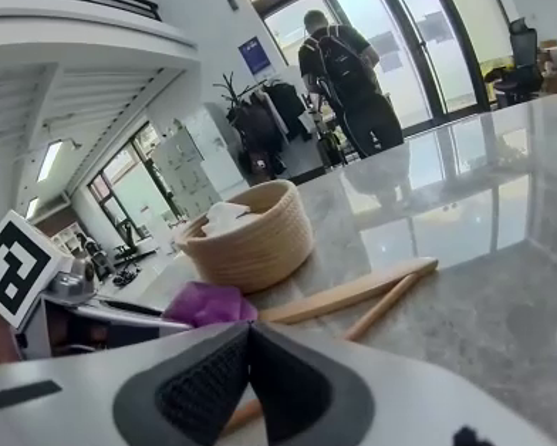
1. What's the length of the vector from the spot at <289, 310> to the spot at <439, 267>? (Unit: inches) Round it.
6 inches
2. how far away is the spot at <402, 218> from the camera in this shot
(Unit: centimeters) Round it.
27 centimeters
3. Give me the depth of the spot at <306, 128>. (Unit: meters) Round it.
2.67 meters
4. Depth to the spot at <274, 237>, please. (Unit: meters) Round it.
0.23 meters
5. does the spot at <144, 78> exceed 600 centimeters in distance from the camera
no
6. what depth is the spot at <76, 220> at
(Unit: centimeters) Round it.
408 centimeters
